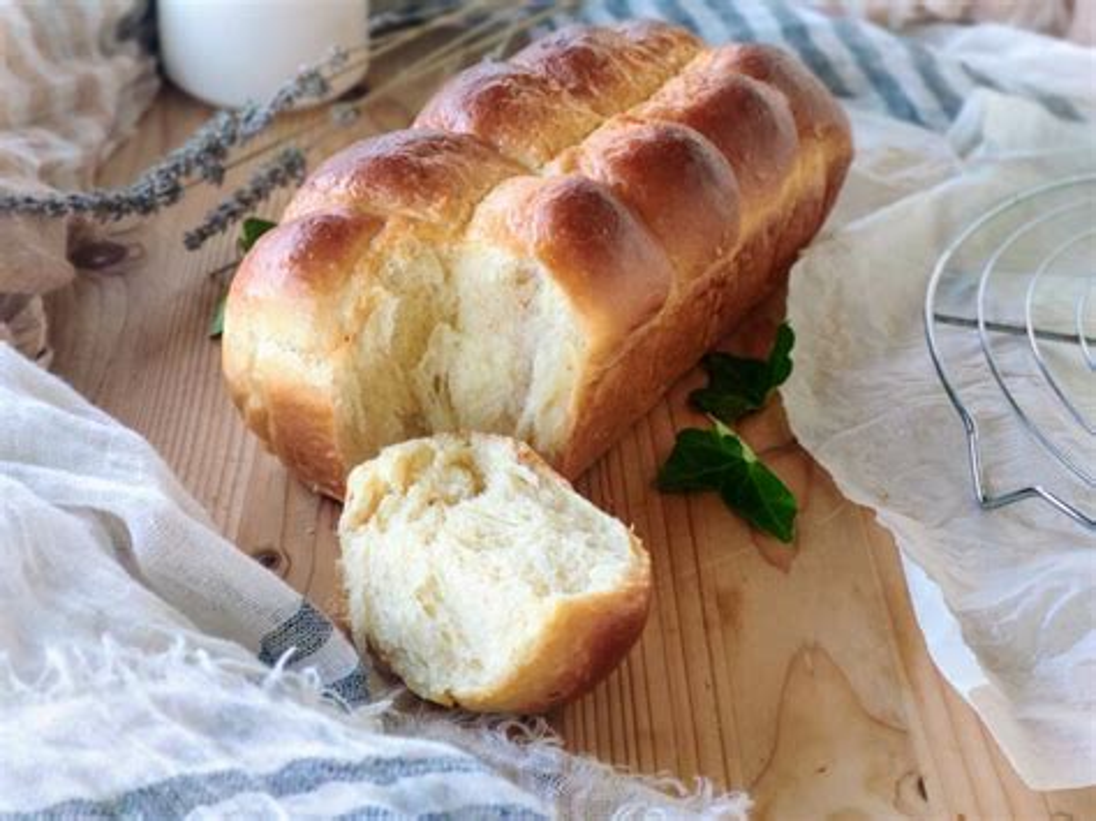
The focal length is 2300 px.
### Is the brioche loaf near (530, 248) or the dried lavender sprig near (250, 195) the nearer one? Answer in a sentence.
That's the brioche loaf.

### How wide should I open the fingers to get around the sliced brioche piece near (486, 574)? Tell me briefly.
Looks like 2.8 in.

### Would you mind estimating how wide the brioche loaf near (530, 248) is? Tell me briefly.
About 4.6 in, judging by the image.

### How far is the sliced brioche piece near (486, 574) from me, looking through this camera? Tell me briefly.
About 24.2 in from the camera.

